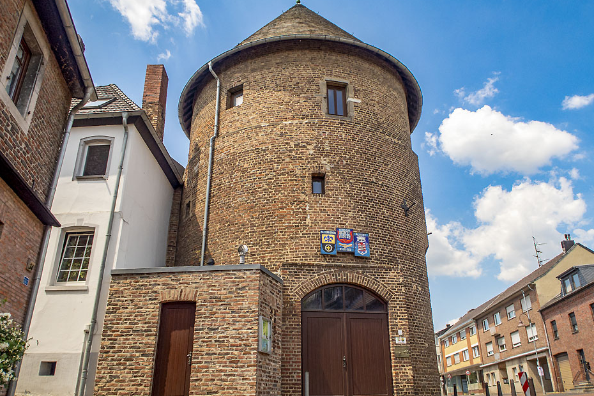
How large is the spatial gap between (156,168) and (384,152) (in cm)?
758

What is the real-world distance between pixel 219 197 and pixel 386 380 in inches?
285

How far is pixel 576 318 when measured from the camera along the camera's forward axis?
92.2 ft

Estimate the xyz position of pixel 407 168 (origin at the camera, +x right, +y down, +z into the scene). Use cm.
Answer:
(375, -101, 1589)

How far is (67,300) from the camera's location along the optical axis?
38.9 ft

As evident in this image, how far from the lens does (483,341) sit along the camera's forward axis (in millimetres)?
43224

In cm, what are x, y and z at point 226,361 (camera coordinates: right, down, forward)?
(-151, 350, 1010)

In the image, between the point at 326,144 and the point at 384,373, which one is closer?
the point at 384,373

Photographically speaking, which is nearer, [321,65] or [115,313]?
[115,313]

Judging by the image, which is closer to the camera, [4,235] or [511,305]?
[4,235]

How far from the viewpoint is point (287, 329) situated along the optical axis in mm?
12104

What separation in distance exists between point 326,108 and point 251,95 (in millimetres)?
2599

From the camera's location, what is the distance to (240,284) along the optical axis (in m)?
10.8

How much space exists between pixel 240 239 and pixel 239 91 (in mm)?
5739

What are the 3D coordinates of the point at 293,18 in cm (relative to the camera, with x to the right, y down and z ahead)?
(-13, -691, 1814)

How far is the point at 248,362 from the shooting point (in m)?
10.0

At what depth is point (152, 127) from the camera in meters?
14.5

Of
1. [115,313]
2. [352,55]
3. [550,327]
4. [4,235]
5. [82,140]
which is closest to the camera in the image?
[4,235]

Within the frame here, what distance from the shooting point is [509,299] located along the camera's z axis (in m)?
37.2

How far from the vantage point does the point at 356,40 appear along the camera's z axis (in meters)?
16.4

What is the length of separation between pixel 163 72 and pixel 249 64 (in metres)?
4.47

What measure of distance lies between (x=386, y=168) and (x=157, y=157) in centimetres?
758

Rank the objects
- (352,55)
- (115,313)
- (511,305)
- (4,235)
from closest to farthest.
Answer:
(4,235) → (115,313) → (352,55) → (511,305)
